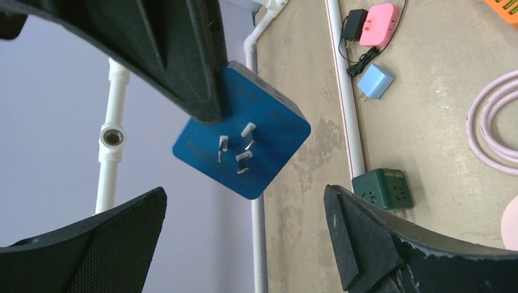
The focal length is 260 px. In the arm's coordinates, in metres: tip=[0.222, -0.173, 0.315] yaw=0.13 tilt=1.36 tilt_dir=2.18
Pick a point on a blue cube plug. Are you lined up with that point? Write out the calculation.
Blue cube plug: pixel (240, 149)
Going straight down, the gripper lands at: (255, 191)
Offset right in the picture ≈ 0.008 m (measured in the arm's xy plane; from this camera angle, the point appears left of the landing spot)
Offset up in the picture ≈ 0.022 m
Picture right, in the arm's axes = (cos(yaw), sin(yaw)) = (cos(0.13), sin(0.13)) = (0.992, 0.130)
Picture up, in the arm's axes = (-sin(yaw), cos(yaw)) = (-0.130, 0.992)
Move = offset right · picture right + offset up · picture up = 0.008 · (0.992, 0.130) + 0.022 · (-0.130, 0.992) = (0.005, 0.023) m
New position = tip + move = (0.222, -0.173) + (0.005, 0.023) = (0.227, -0.150) m
Length of the move = √(0.005² + 0.023²) = 0.024 m
Lined up (within 0.02 m)? 0.024 ≥ 0.02, so no
